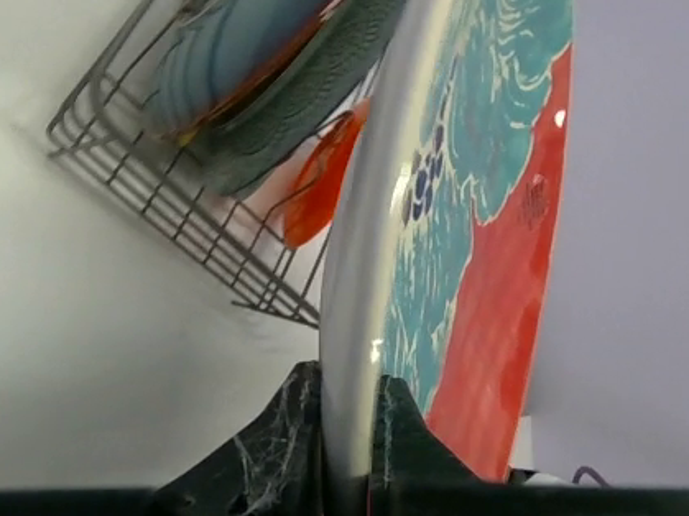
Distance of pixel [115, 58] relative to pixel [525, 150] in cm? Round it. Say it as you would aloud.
Thirty-four centimetres.
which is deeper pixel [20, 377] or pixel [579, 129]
Pixel [579, 129].
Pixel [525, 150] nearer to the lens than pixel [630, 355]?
Yep.
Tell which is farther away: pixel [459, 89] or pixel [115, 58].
Pixel [115, 58].
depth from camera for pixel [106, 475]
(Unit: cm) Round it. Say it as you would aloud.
Forty-three centimetres.
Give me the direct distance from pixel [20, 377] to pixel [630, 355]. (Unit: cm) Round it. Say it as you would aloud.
Seventy-one centimetres.
